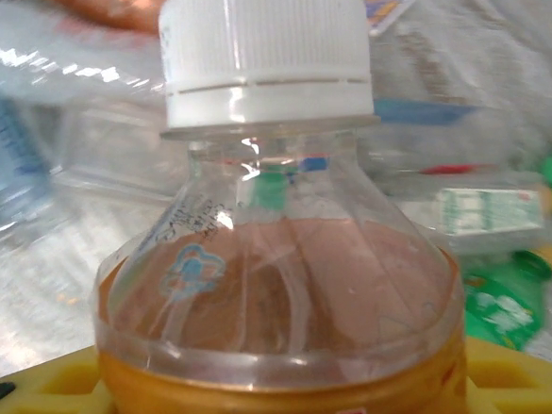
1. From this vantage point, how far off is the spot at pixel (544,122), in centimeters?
About 33.7 centimeters.
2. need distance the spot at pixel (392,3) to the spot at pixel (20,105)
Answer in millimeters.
About 291 millimeters.
